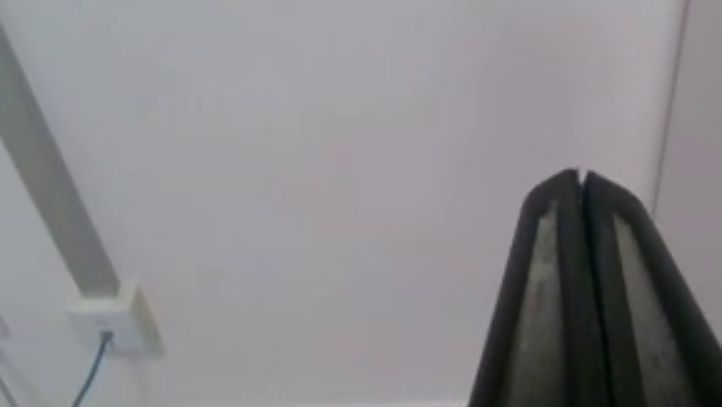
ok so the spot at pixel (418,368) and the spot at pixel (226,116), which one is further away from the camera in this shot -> the spot at pixel (418,368)
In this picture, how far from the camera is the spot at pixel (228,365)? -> 99.2 cm
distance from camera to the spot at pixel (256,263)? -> 87.3 cm
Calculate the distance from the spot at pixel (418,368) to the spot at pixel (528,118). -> 38.0 cm
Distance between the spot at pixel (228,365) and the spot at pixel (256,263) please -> 18.0 cm
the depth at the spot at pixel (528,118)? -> 72.4 cm
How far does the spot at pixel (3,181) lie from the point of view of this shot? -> 82.1 cm
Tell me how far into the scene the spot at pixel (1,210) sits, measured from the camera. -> 85.2 cm
